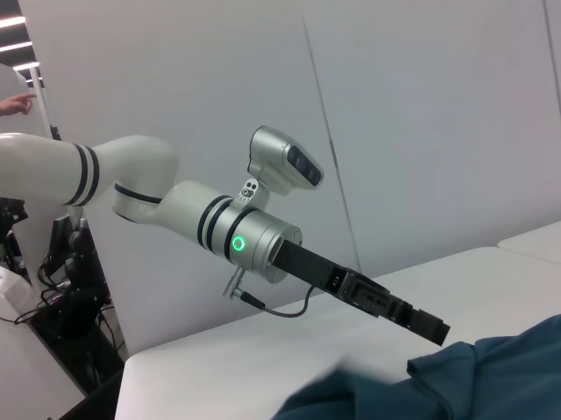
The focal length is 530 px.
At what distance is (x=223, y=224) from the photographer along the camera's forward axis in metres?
0.547

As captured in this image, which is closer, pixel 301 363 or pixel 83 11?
pixel 301 363

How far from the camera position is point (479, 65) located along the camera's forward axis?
0.966 metres

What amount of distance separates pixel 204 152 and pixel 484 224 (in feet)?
1.775

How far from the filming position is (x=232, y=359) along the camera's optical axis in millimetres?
767

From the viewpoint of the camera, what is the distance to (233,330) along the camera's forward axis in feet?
2.910

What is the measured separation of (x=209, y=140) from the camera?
919 mm

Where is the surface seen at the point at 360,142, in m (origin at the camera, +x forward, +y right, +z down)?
(0.960, 0.143, -0.121)

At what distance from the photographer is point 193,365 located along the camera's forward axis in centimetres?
78.3

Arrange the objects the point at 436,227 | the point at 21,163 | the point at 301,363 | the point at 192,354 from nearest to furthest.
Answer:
the point at 21,163 < the point at 301,363 < the point at 192,354 < the point at 436,227

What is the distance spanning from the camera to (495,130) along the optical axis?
3.250 ft

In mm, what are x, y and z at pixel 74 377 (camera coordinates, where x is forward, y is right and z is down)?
(1661, -631, 514)

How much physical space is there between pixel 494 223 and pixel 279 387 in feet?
1.913

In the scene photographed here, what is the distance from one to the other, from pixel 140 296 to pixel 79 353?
35.88 inches

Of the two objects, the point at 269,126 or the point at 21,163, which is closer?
the point at 21,163

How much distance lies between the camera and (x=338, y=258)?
98.6 centimetres

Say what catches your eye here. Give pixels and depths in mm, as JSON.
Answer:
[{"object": "table", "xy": [261, 349], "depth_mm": 771}]

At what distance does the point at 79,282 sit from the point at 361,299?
1.418 metres
